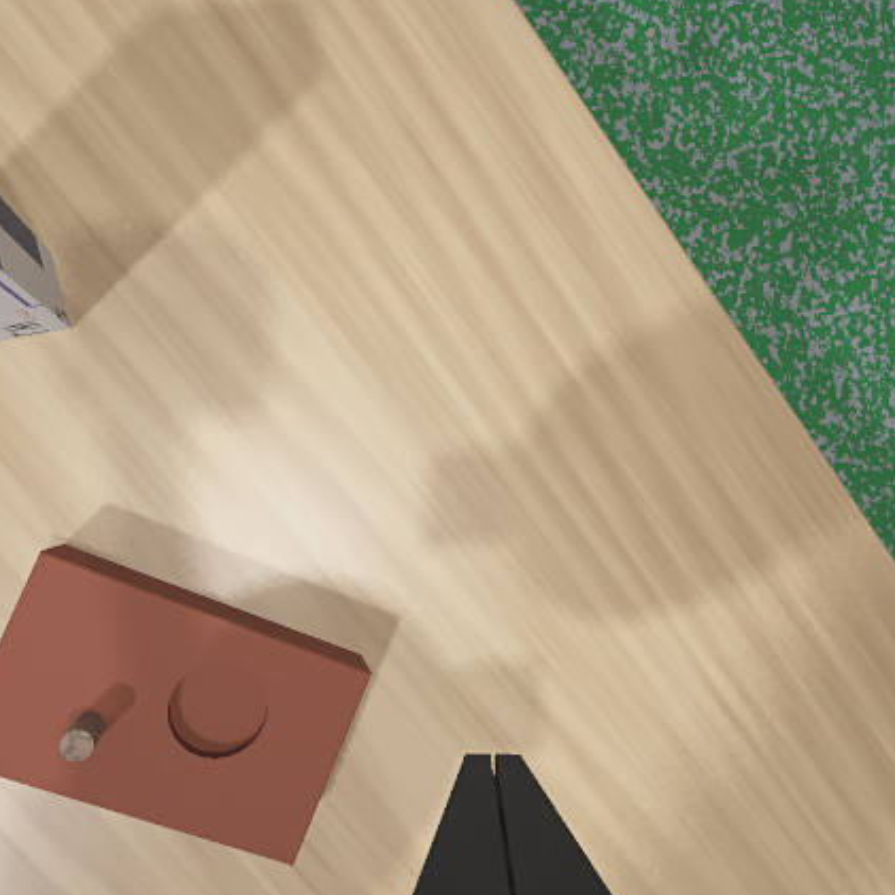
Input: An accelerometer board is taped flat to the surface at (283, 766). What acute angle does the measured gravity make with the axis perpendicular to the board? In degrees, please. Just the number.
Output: 0
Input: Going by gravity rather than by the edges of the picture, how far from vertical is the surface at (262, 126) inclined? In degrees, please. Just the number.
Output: 90
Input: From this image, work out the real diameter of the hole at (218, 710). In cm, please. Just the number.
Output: 2
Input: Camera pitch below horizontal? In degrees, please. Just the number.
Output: 75
